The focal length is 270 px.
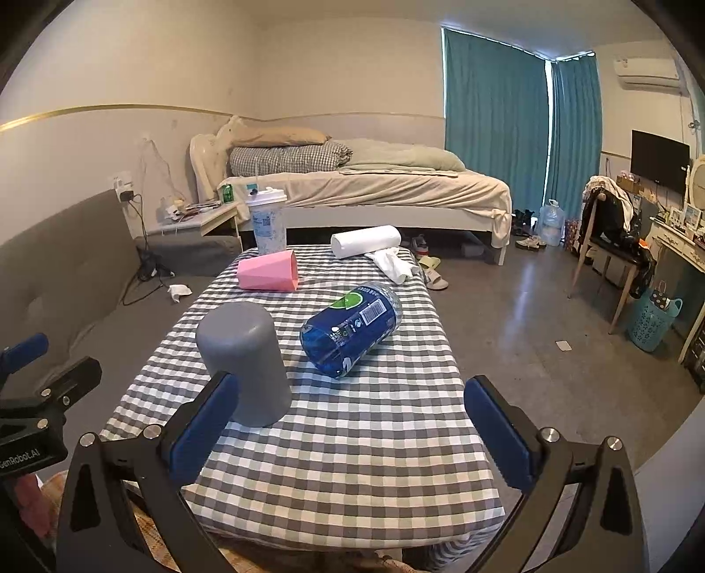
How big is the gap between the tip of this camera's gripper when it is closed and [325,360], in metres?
0.148

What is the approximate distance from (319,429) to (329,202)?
1.541 m

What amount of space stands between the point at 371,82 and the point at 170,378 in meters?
3.316

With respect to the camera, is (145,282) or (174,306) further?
(145,282)

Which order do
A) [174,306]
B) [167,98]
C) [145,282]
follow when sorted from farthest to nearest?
[167,98], [145,282], [174,306]

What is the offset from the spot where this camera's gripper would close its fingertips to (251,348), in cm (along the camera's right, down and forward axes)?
(-7.6, 0.3, 6.1)

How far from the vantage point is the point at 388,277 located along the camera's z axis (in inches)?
18.67

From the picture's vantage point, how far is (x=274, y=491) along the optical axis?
16.6 centimetres

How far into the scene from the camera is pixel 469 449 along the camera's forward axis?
0.637ft

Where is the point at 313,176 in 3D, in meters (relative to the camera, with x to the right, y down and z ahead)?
(-0.247, -0.753, 1.587)

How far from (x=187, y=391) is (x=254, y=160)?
1813 millimetres

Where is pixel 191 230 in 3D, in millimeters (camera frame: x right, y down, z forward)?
(-788, -321, 1134)

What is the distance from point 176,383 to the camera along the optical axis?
0.254 m

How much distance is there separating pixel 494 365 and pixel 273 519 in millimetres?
1027

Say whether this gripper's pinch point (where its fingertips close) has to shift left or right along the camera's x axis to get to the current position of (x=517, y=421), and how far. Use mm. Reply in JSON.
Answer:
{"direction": "right", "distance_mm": 51}

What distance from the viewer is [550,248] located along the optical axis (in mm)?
2198

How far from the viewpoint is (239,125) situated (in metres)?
1.925

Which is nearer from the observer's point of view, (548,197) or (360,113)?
(360,113)

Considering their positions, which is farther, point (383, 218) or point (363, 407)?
point (383, 218)

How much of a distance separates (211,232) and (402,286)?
125.0cm

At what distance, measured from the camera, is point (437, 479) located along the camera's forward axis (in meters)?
0.174

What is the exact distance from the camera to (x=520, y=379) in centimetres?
87.2

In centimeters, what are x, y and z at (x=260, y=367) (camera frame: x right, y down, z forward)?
(-7.2, 5.6, 19.9)

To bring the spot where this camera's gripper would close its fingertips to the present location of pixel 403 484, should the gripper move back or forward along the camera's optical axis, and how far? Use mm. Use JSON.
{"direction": "forward", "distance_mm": 45}

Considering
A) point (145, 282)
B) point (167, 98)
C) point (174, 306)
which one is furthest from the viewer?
point (167, 98)

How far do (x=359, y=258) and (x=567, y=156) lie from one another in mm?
3612

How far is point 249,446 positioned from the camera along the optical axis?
0.662 ft
